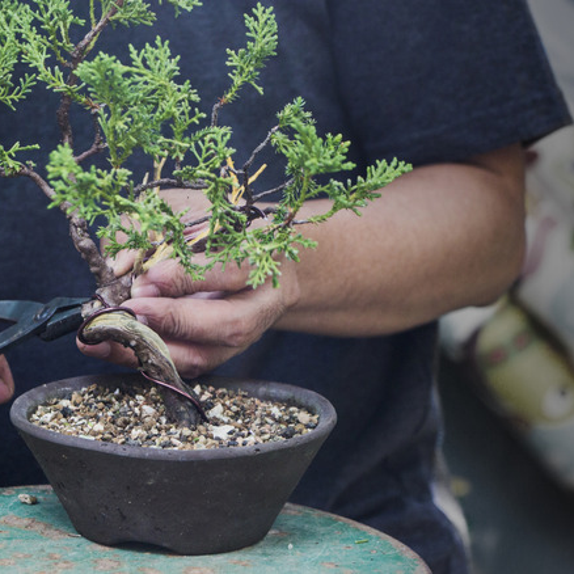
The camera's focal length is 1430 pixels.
estimated depth of the pot rim @ [173, 455]: 0.779 m
the pruning shears @ [17, 332] depth estimate: 0.872 m
est. distance the pruning shears @ [17, 332] to the pot rim @ [173, 455]: 0.145 m
more distant: the spot at pixel [345, 490] or the spot at pixel [216, 325]: the spot at pixel [345, 490]
which nearer the spot at pixel [438, 189] vs the dark ceramic pot @ [173, 476]: the dark ceramic pot @ [173, 476]
